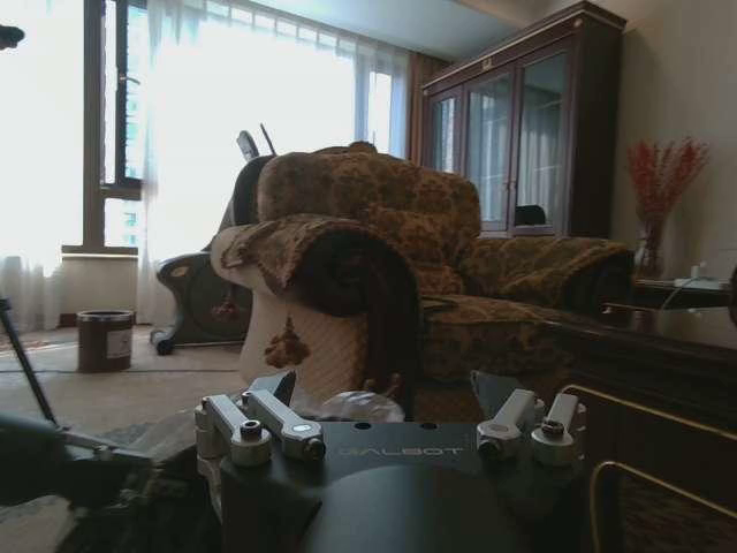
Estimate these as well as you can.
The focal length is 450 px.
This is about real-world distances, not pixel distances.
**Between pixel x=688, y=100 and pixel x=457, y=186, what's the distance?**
1.59m

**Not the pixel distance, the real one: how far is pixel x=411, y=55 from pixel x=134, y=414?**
3.58m

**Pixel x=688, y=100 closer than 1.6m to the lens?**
No

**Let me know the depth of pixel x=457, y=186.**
1.91m

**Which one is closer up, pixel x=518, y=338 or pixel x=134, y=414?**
Pixel x=518, y=338

